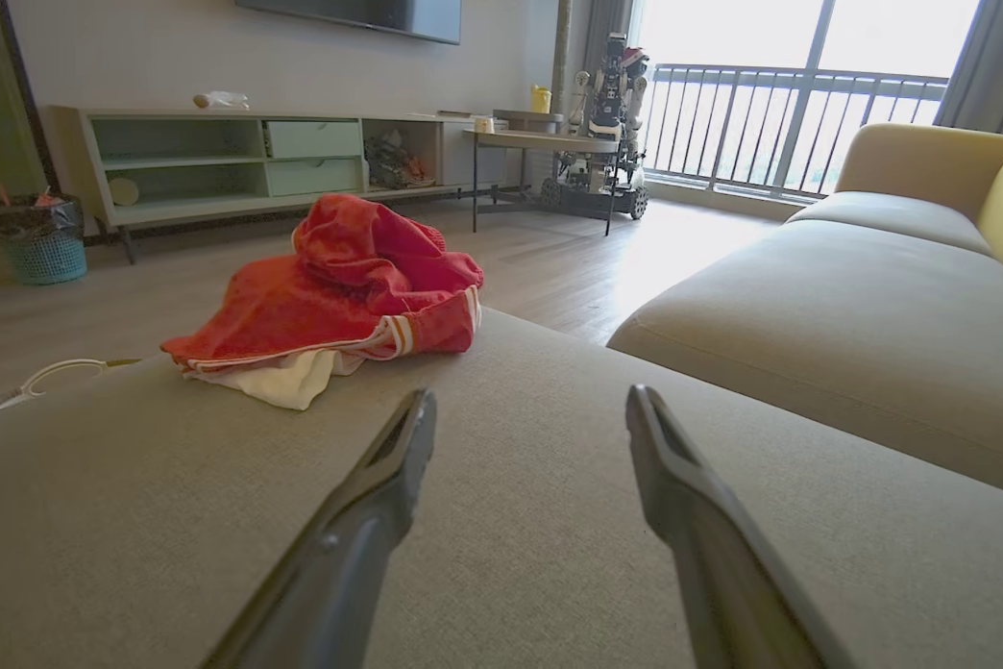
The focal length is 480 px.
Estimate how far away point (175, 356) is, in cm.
34.3
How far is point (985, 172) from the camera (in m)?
1.819
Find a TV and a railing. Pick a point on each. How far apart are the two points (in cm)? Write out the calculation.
TV: pixel (396, 4), depth ~ 231.8 cm
Railing: pixel (725, 110), depth ~ 331.2 cm
Difference across the image ~ 203.8 cm
Depth difference = 331.2 - 231.8 = 99.4 cm
Total distance = sqrt(difference across the image**2 + depth difference**2) = sqrt(203.8**2 + 99.4**2) = 226.7 cm
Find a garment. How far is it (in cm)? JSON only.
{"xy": [371, 297], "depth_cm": 39.2}
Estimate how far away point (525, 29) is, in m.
3.080
